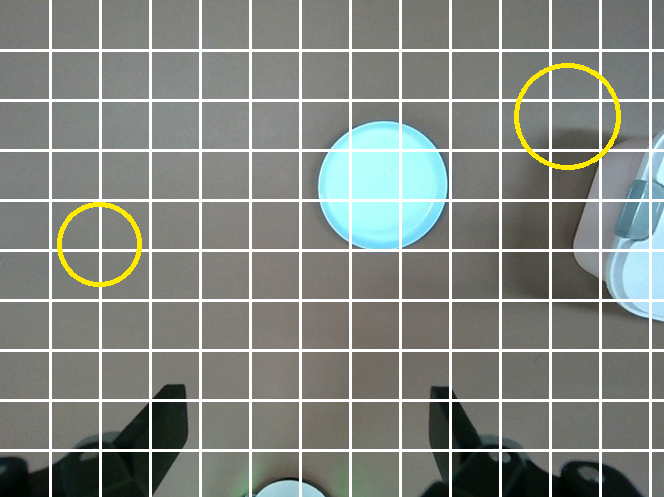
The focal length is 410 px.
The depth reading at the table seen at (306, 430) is 70.2 cm.
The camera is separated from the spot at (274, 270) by 64.6 cm.
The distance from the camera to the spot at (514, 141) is 59.1 cm.
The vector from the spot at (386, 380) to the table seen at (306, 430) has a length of 16.6 cm.
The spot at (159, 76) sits 59.5 cm from the camera.
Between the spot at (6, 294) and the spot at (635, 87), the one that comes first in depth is the spot at (635, 87).
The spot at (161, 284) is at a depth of 65.9 cm.
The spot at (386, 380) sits 67.6 cm from the camera.
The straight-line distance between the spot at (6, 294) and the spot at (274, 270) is 44.8 cm.
